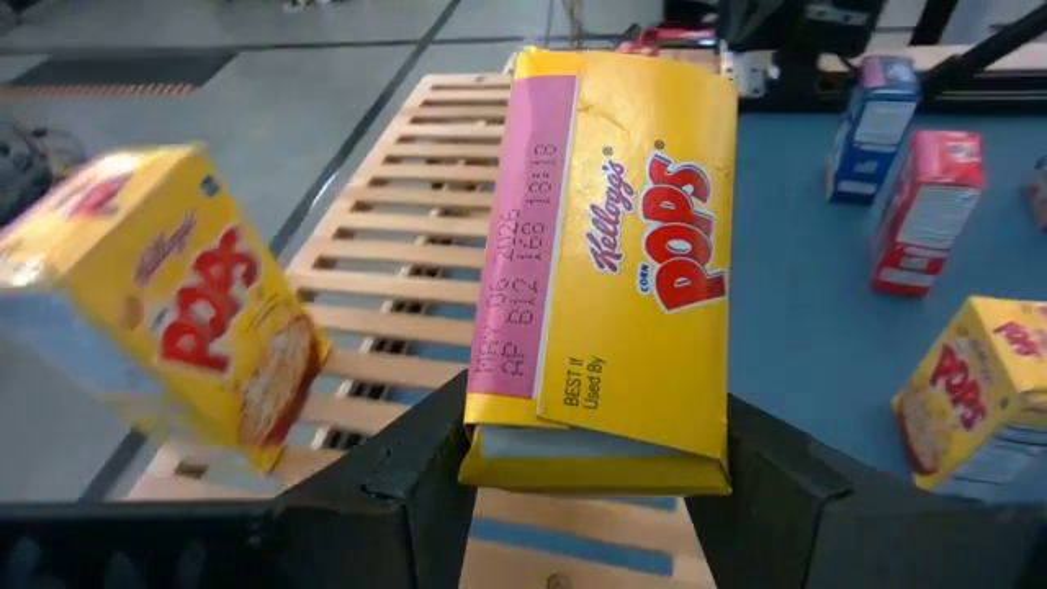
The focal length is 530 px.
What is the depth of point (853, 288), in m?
0.466
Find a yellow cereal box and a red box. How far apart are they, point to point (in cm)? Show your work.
Yellow cereal box: pixel (151, 303), depth ≈ 17.6 cm
Red box: pixel (939, 182), depth ≈ 37.3 cm
Difference in the image plane ≈ 42.8 cm
Depth difference = 37.3 − 17.6 = 19.7 cm
Distance = √(difference in the image plane² + depth difference²) = √(42.8² + 19.7²) = 47.1 cm
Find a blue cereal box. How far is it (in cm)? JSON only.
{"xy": [885, 95], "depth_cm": 45.2}
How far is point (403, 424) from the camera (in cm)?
7.9
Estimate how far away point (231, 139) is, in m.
2.528
